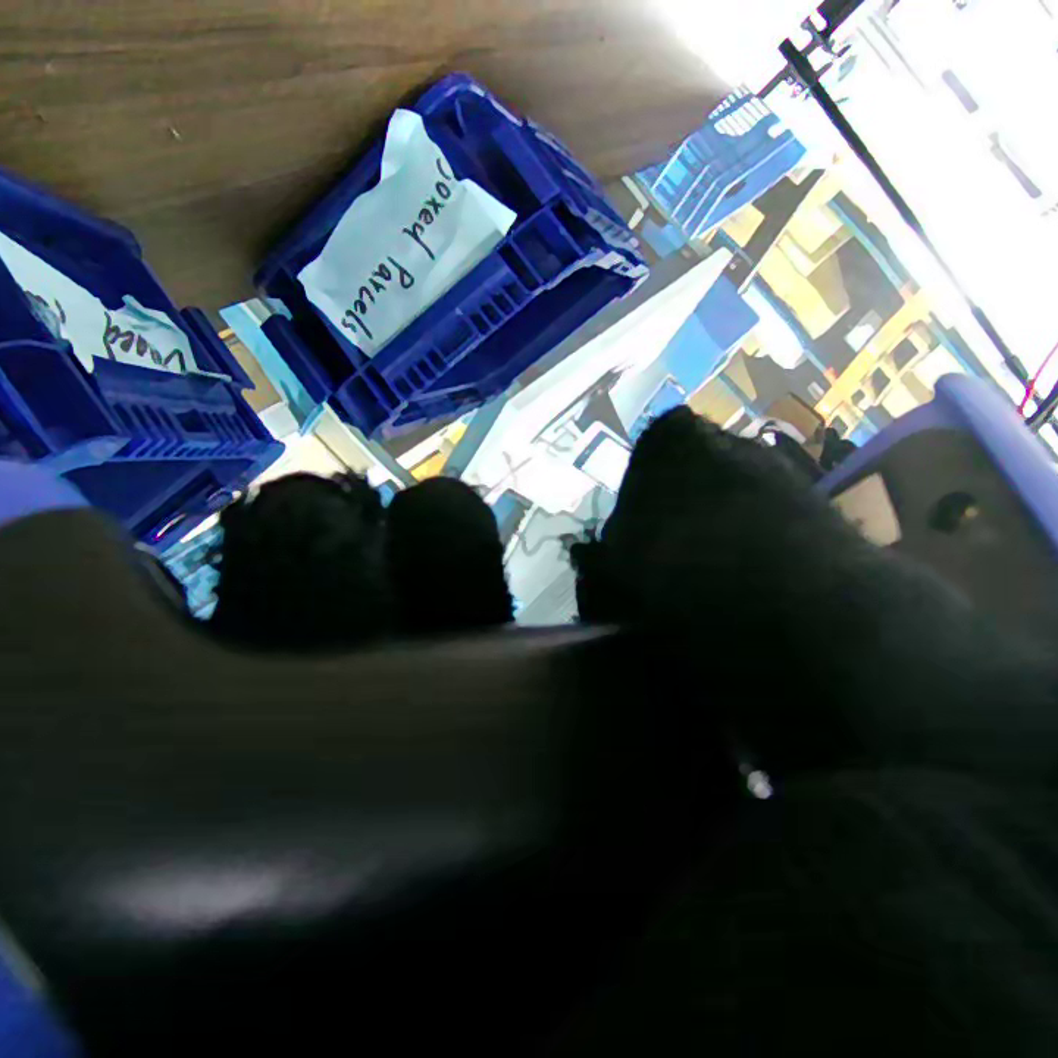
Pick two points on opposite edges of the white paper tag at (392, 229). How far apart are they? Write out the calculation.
Physical span ≈ 12.1 cm
Edges: (315, 305), (452, 172)
Span in the image = sqrt((452 - 315)^2 + (305 - 172)^2) = 191 px
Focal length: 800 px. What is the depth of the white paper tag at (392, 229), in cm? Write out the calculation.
Distance from the camera = focal length * physical span / span in the image = 800 * 12.1 / 191 = 50.7 cm
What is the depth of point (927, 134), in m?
2.852
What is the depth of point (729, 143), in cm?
107.8
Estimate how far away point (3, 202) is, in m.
0.305
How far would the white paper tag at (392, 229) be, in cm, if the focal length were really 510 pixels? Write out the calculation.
Distance from the camera = focal length * physical span / span in the image = 510 * 12.1 / 191 = 32.3 cm
